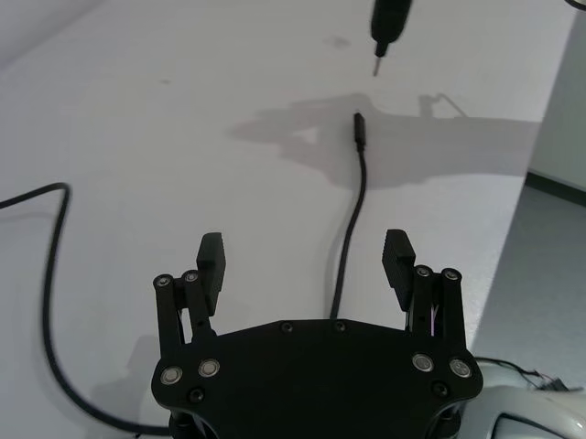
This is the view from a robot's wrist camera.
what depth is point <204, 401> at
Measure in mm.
99
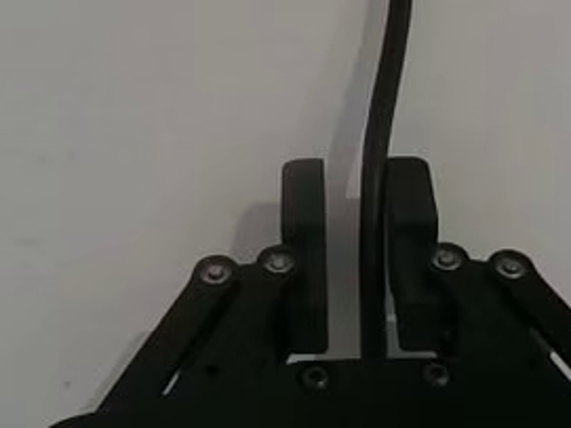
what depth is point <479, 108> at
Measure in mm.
176
